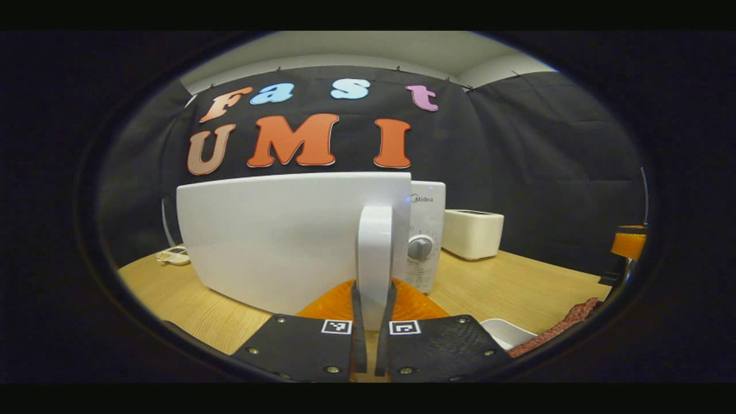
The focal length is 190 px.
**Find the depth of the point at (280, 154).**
Around 0.677 m.

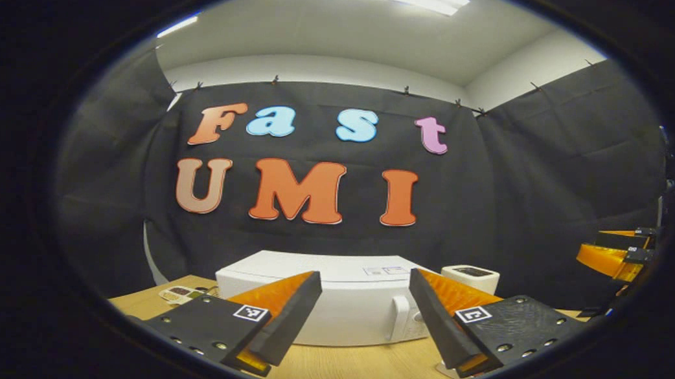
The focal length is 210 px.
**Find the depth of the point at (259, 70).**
Around 1.291 m.

